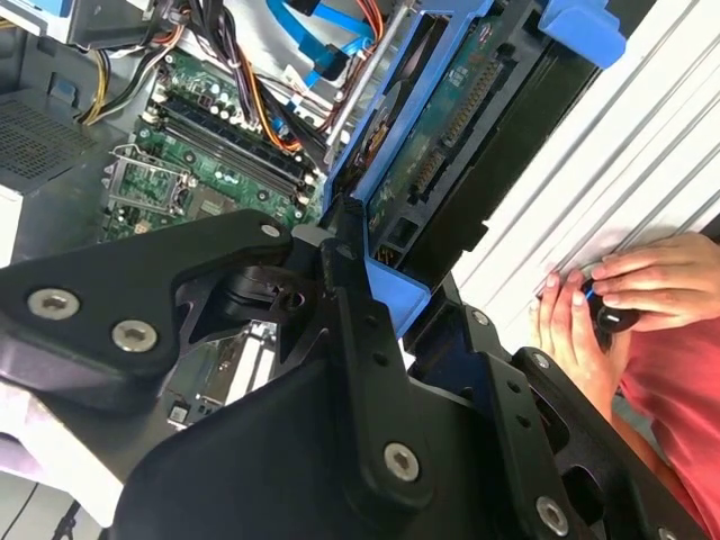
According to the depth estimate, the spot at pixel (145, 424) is 7 centimetres from the camera.
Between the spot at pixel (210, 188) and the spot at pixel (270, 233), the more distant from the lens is the spot at pixel (210, 188).
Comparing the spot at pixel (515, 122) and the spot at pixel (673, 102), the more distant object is the spot at pixel (673, 102).
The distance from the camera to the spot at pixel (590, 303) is 46 centimetres.
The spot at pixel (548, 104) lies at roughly 10 centimetres from the camera.
